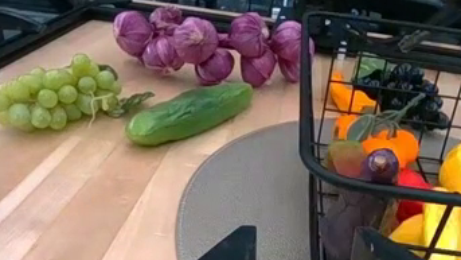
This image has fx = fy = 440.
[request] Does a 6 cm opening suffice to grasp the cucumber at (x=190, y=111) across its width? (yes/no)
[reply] Yes.
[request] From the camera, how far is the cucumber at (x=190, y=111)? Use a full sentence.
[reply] The cucumber at (x=190, y=111) sits 0.428 m from the camera.
